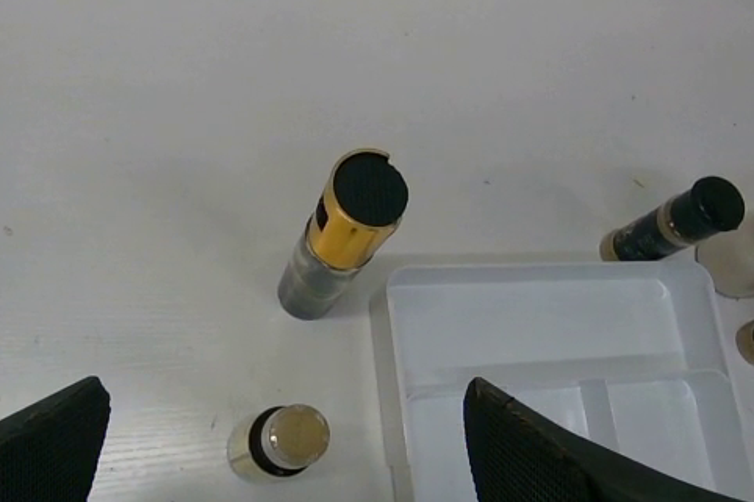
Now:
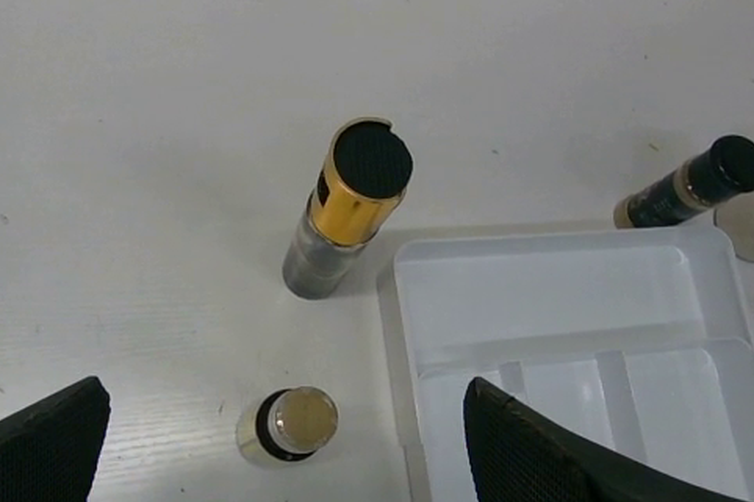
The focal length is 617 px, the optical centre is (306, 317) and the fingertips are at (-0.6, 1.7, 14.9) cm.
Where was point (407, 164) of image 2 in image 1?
[403, 194]
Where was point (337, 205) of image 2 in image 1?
[334, 231]
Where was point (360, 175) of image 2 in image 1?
[358, 203]
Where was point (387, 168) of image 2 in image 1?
[384, 197]
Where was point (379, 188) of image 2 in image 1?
[375, 216]
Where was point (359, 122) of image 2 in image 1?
[358, 153]
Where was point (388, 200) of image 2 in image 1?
[384, 228]
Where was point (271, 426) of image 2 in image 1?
[264, 441]
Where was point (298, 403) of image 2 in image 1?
[292, 419]
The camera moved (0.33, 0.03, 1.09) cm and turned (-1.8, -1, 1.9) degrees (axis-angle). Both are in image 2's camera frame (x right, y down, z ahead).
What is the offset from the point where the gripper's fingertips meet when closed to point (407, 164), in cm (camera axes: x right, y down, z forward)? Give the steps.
Same point in image 1: (403, 194)
Lens distortion: small
Without the rotation = (403, 194) rotated by (1.8, 1, -1.9) degrees = (410, 170)
Shift in y = 170 - 164 = 6 px, too small to triangulate
Depth by eye ≈ 28.1 cm
Right of the camera = (x - centre x) × depth / focal length = (407 - 306) × 28.1 / 617 = 4.6 cm
Down from the camera = (y - centre y) × depth / focal length = (164 - 317) × 28.1 / 617 = -7.0 cm
Offset = (right, down, depth) - fingertips = (4.6, -7.0, 28.1) - (-0.6, 1.7, 14.9) = (5.2, -8.7, 13.2) cm
Is that point where the fingertips would close? no
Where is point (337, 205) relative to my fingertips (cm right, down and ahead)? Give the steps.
Same point in image 1: (334, 231)
Lens distortion: small
Without the rotation = (334, 231) rotated by (1.8, 1, -1.9) degrees = (342, 210)
Shift in x = 342 - 337 = 5 px, too small to triangulate
Depth by eye ≈ 29.2 cm
Right of the camera = (x - centre x) × depth / focal length = (337 - 306) × 29.2 / 617 = 1.5 cm
Down from the camera = (y - centre y) × depth / focal length = (205 - 317) × 29.2 / 617 = -5.3 cm
Offset = (right, down, depth) - fingertips = (1.5, -5.3, 29.2) - (-0.6, 1.7, 14.9) = (2.1, -7.0, 14.3) cm
Is that point where the fingertips would close? no
